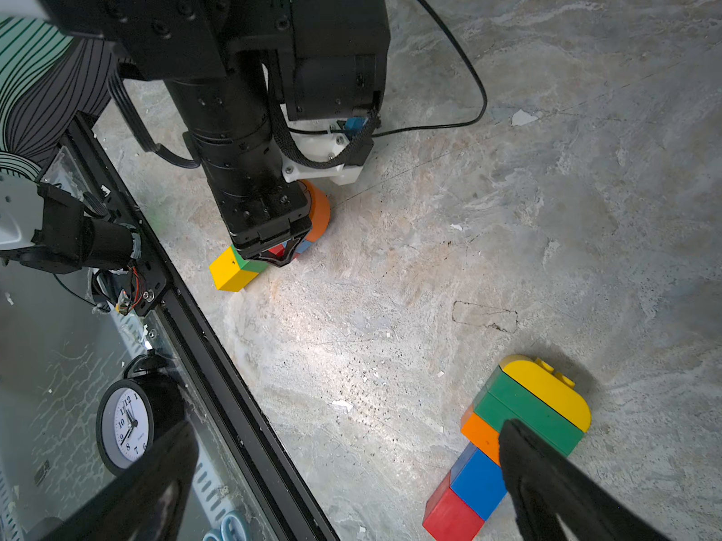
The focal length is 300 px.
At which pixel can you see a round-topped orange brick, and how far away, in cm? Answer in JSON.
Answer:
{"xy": [320, 212], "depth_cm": 31.9}

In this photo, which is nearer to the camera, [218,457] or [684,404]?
[684,404]

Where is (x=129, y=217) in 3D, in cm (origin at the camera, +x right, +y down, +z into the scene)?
(-35.0, -7.5, 43.5)

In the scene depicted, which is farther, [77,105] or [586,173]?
[77,105]

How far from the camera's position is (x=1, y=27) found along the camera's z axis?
40.9 cm

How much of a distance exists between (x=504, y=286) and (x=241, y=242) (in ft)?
0.762

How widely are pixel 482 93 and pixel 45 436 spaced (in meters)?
0.757

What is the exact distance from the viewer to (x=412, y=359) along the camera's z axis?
11.90 inches

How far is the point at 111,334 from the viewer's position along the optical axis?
0.431 metres

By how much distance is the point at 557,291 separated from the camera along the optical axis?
274 millimetres

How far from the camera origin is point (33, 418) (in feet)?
1.532

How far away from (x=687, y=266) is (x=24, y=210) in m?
0.592

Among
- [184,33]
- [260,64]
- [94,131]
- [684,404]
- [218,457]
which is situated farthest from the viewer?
[94,131]

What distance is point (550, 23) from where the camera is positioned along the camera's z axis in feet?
0.988

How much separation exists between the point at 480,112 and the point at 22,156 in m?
0.774

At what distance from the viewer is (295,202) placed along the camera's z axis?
0.242 meters

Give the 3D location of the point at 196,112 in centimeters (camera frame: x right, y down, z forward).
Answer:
(-9.4, -8.4, 16.6)

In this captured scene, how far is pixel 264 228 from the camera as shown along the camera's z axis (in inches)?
9.30
